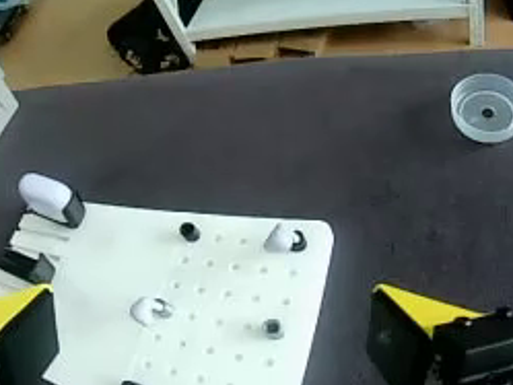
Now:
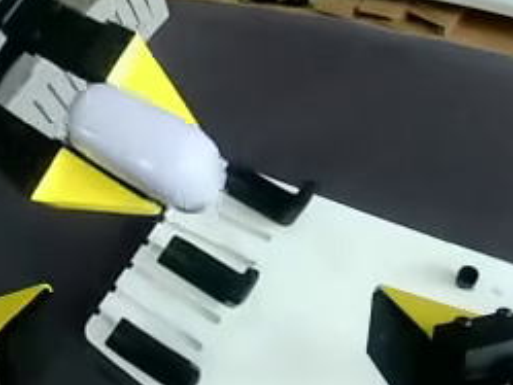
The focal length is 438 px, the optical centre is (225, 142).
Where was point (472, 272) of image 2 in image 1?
[192, 227]
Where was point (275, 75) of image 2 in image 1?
[80, 131]
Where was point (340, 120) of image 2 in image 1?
[118, 150]
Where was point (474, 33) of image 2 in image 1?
[344, 48]
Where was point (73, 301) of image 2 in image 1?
out of view
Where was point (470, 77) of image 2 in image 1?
[214, 90]
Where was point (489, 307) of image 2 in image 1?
[213, 251]
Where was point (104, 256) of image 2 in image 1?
out of view
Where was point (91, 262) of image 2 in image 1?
out of view
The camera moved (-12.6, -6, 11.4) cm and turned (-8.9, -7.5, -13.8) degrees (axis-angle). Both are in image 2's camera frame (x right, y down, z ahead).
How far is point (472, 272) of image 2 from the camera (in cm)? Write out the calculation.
Same point in image 1: (192, 227)
Lens distortion: too large to triangulate
Depth by eye ≈ 20.3 cm
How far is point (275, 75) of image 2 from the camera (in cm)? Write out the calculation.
Same point in image 1: (80, 131)
Lens distortion: too large to triangulate
Depth by eye ≈ 36.4 cm
